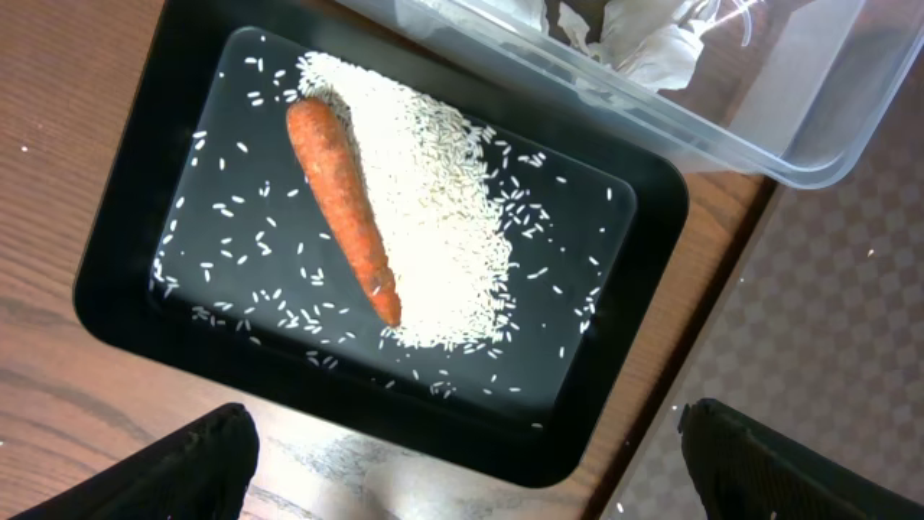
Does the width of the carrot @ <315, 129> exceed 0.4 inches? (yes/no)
yes
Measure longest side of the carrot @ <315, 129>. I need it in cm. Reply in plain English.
At full length, the carrot @ <315, 129> measures close to 12.8 centimeters.
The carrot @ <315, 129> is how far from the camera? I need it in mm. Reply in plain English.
The camera sees the carrot @ <315, 129> at a depth of 235 millimeters.
